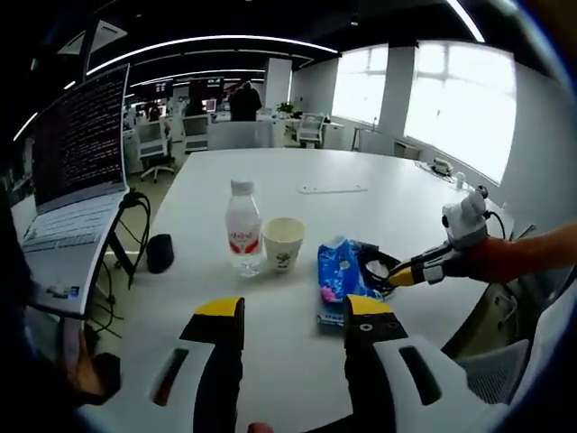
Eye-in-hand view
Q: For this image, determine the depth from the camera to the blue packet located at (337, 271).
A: 12.6 inches
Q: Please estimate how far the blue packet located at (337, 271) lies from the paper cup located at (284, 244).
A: 4.3 inches
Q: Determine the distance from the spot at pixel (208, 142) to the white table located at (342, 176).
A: 31.6 inches
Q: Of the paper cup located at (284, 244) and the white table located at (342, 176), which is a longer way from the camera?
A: The white table
